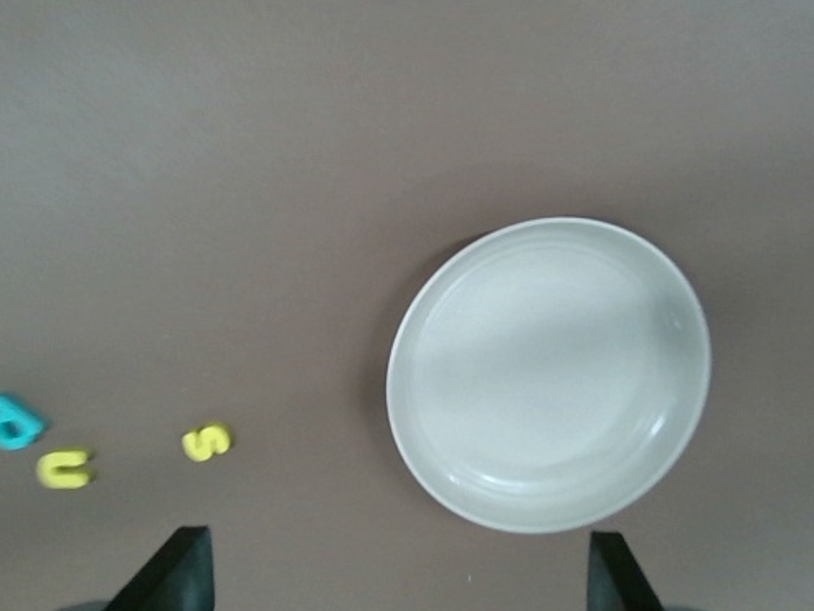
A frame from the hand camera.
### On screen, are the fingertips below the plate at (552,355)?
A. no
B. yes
B

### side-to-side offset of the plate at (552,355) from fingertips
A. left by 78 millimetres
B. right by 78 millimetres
B

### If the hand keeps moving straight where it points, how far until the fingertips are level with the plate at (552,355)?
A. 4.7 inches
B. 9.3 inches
B

